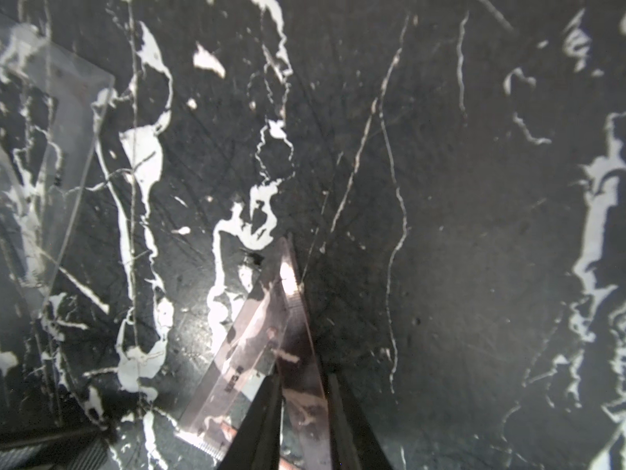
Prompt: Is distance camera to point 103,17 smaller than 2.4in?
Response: nope

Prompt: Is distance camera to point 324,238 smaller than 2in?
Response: nope

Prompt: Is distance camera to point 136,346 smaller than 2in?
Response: nope

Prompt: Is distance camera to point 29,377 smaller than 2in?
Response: nope

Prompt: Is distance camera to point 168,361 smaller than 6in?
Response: yep

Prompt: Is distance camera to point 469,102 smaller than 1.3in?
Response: nope

